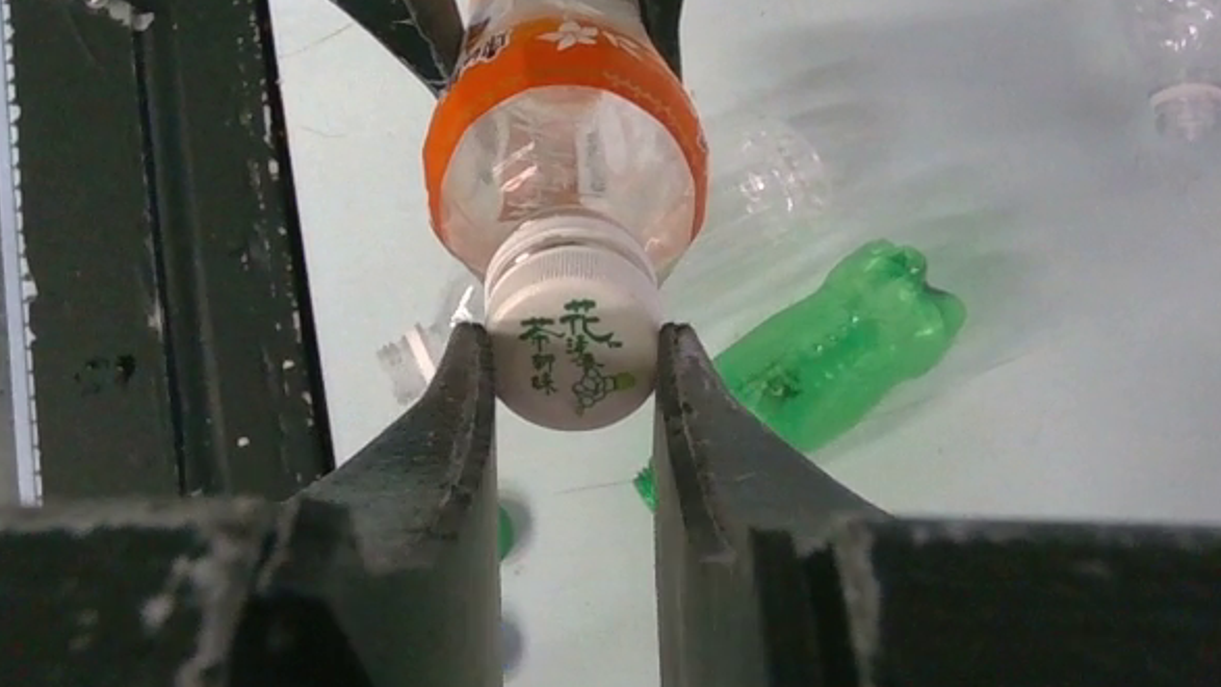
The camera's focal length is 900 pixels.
**To keep a napkin apart from the green bottle at column 864, row 334, which side of the photo, left or right, should it be placed on?**
Left

**If the green bottle at column 864, row 334 rolls and bumps the white cap at column 570, row 288, does the white cap at column 570, row 288 get pushed left or right as the camera sees it?**
Left

